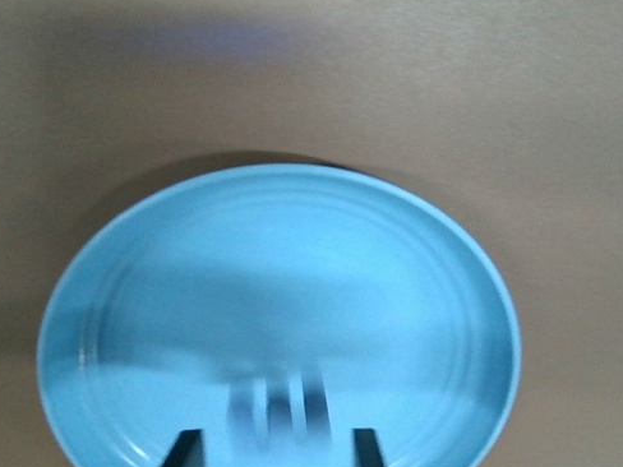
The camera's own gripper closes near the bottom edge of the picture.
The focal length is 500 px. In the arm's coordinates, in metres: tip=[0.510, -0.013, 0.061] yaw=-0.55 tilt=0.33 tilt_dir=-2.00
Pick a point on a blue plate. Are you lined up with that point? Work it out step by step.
Blue plate: pixel (275, 308)
Spot straight below the gripper: (278, 350)
Offset right in the image ~ 0.000 m
Offset up in the image ~ 0.021 m
Image right, in the arm's axes = (cos(yaw), sin(yaw)) = (cos(-0.55), sin(-0.55)) = (0.853, -0.523)
Image up, in the arm's axes = (-sin(yaw), cos(yaw)) = (0.523, 0.853)
Move = offset right * image right + offset up * image up = 0.000 * (0.853, -0.523) + 0.021 * (0.523, 0.853) = (0.011, 0.018) m
Goal = tip + move = (0.510, -0.013) + (0.011, 0.018) = (0.521, 0.005) m
Distance to move = sqrt(0.011**2 + 0.018**2) = 0.021 m
Lined up (within 0.02 m)? 0.021 >= 0.02, so no
